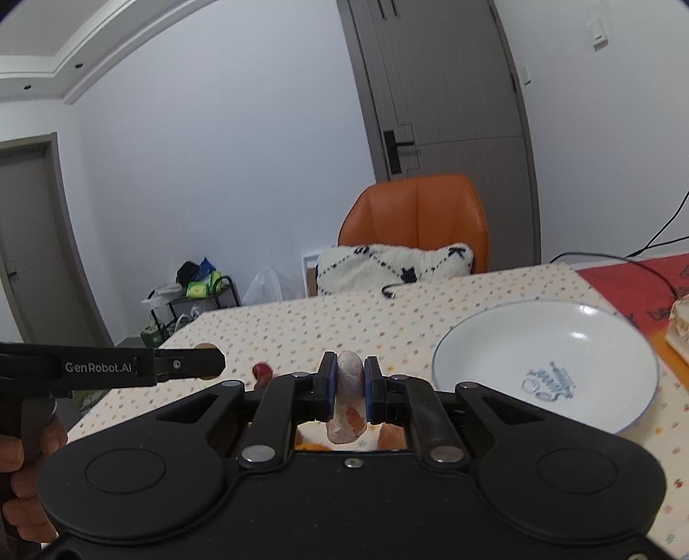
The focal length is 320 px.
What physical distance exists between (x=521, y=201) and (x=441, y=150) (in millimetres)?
541

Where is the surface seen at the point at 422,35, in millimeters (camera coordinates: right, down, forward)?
(374, -1360, 1345)

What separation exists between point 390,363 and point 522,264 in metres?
1.697

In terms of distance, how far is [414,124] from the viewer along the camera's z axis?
154.6 centimetres

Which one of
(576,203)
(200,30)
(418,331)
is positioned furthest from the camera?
(200,30)

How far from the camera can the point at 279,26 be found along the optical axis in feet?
4.619

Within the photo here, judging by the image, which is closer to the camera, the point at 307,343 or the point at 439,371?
the point at 439,371

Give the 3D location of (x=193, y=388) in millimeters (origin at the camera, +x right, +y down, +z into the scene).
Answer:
(-210, 137, 367)

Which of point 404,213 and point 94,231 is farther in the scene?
point 94,231

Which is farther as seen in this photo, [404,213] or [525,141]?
[525,141]

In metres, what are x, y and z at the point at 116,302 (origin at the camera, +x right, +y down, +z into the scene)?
(-2.098, 0.166, 2.272)

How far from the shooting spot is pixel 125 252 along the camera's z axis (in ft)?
6.801

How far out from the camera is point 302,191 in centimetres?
176.7

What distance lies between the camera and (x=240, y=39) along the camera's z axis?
145.5 centimetres

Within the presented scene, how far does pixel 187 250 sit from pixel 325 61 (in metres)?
1.502

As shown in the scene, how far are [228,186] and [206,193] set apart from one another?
16.8 cm

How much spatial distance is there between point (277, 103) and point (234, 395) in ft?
6.211

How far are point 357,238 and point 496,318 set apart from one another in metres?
0.733

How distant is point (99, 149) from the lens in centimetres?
179.2

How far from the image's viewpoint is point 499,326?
0.319 meters

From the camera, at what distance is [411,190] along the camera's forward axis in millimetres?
998

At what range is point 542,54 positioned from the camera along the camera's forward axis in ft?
3.225

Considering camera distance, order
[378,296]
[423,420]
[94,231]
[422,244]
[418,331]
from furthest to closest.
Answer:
[94,231] → [422,244] → [378,296] → [418,331] → [423,420]
